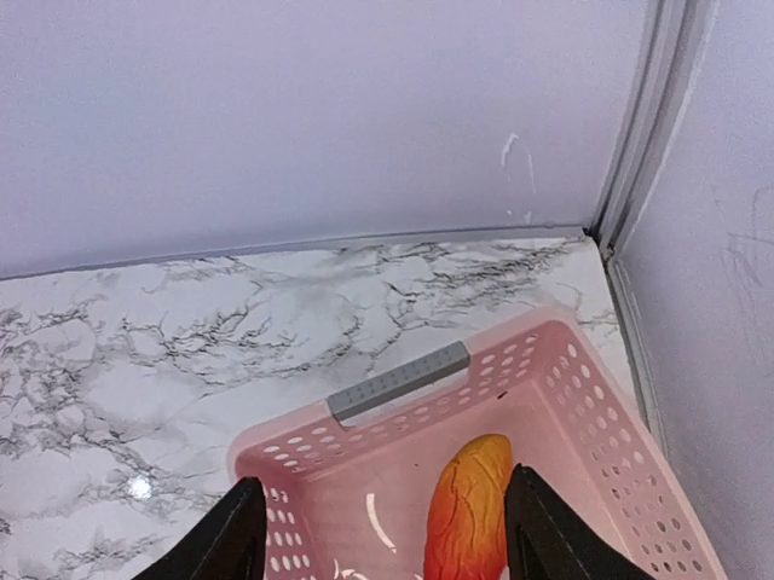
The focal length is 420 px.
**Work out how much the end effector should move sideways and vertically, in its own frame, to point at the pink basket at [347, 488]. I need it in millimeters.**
20 millimetres left; 149 millimetres down

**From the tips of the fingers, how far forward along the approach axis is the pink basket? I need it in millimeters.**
around 113 millimetres

